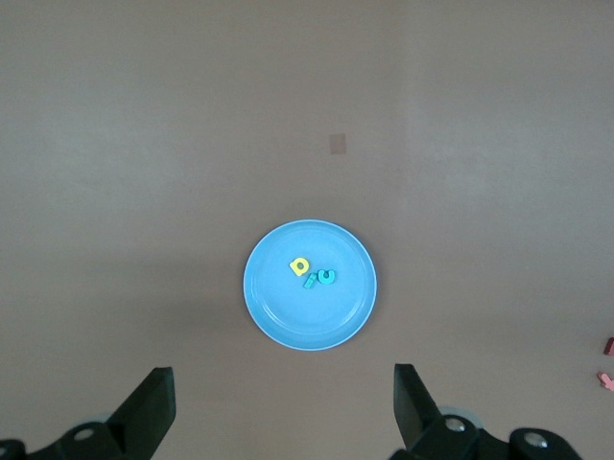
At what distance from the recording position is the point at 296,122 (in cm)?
55.6

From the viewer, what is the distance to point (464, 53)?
0.538 m

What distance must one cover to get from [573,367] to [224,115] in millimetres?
660

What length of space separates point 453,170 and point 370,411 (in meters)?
0.397

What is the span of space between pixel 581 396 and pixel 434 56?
1.859 feet

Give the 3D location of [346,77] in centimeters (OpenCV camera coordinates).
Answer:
(5.4, -23.2, 54.8)

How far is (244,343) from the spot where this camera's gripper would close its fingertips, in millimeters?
447

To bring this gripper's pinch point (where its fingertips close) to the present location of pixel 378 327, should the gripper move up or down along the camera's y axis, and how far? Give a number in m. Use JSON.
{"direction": "down", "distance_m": 0.082}

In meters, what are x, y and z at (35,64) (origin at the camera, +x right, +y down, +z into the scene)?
(-0.420, -0.260, 0.565)

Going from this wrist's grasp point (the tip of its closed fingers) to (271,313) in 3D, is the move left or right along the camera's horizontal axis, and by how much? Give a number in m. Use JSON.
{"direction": "left", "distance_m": 0.050}

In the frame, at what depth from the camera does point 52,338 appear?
600 mm

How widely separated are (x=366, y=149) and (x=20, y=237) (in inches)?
22.14

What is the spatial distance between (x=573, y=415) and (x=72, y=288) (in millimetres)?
815

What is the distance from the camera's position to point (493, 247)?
1.834 ft

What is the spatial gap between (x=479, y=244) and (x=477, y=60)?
271 millimetres

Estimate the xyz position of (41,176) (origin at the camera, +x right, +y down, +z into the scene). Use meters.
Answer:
(-0.422, -0.090, 0.579)

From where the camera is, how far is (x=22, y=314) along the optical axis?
599mm

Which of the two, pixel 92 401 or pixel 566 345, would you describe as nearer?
pixel 566 345

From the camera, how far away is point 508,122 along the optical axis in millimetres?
543

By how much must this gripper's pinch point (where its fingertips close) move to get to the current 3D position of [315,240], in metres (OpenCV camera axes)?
(0.018, -0.053, 0.399)

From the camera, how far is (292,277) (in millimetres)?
569

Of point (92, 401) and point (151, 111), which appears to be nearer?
point (151, 111)

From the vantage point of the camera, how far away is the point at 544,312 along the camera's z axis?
564 mm

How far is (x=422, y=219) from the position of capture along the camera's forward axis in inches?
22.05
